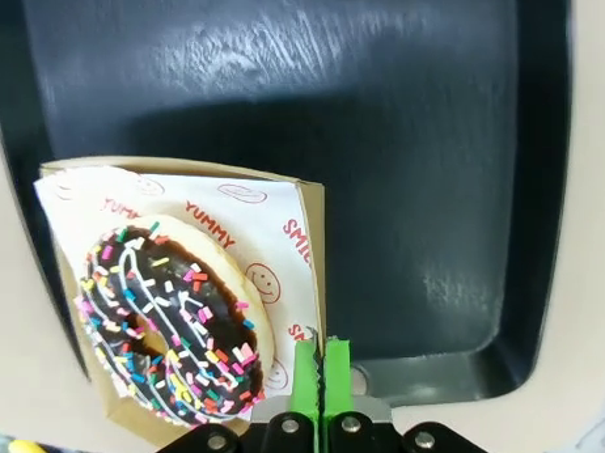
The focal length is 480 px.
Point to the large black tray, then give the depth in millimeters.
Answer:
(287,60), 212 millimeters

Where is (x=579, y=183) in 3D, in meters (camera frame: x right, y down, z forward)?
(0.149, -0.024, 0.226)

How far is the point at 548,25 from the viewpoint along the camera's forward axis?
0.178 meters

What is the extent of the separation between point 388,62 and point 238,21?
0.234 ft

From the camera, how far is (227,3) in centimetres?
20.3

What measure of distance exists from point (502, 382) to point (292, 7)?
237mm

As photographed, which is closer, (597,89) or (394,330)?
(597,89)

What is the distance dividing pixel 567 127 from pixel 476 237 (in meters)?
0.079

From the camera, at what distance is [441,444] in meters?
0.095

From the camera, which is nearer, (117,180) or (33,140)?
(117,180)

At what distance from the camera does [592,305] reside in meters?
0.258

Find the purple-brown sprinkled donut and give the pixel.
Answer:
[168,322]

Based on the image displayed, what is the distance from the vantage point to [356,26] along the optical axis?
0.202 metres

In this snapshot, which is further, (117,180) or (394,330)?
(394,330)

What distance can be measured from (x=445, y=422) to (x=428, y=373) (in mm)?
63

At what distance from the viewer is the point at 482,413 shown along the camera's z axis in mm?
302

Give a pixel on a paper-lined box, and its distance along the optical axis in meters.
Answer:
(287, 198), 0.136 meters

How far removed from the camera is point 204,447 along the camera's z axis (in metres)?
0.095

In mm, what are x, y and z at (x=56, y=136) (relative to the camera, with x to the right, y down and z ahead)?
(-138, -51, 240)

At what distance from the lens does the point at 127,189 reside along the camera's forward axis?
146mm
